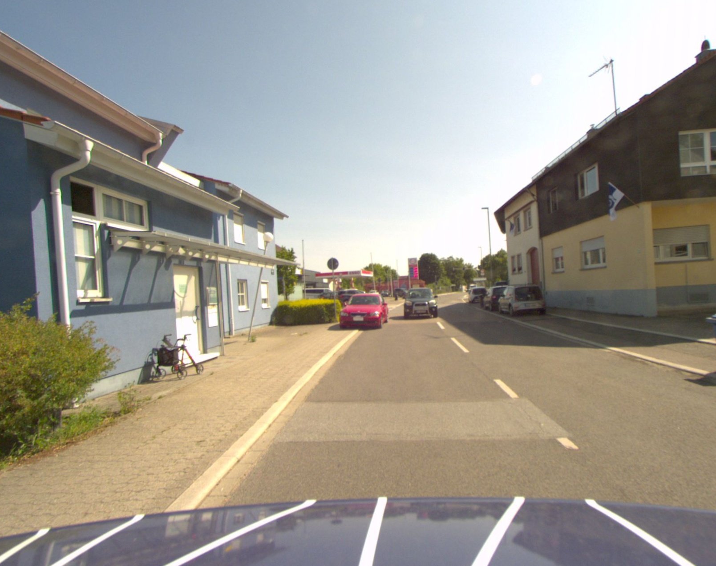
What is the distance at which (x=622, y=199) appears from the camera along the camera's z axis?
14.1m

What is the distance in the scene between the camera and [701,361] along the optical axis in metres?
7.41

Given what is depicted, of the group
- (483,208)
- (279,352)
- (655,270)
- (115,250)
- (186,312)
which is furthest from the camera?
(483,208)

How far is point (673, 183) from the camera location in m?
13.6

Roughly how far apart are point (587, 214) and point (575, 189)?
185 cm

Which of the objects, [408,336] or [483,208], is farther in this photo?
[483,208]

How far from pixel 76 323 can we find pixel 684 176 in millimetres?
18207

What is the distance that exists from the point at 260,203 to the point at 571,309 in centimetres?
1583

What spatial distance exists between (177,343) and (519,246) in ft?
80.8

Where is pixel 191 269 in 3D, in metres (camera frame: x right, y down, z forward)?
(-3.79, -0.29, 9.64)

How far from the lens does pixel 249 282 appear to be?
17.7m

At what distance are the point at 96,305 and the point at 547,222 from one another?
865 inches

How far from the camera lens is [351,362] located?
9.84 metres

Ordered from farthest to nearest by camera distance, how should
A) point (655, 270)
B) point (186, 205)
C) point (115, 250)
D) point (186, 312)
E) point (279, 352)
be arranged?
point (655, 270) → point (279, 352) → point (186, 312) → point (186, 205) → point (115, 250)

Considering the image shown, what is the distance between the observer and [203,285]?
10084 millimetres

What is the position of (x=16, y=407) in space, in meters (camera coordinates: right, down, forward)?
(-3.51, 1.30, 4.39)

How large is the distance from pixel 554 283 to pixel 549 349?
43.1ft

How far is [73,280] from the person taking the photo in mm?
6613

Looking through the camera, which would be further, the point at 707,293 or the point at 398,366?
the point at 707,293

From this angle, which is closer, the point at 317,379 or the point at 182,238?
the point at 317,379

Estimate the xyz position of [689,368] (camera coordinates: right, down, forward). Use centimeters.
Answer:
(612, 157, 703)

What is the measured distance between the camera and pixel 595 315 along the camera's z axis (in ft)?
54.8

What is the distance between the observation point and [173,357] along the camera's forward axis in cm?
774
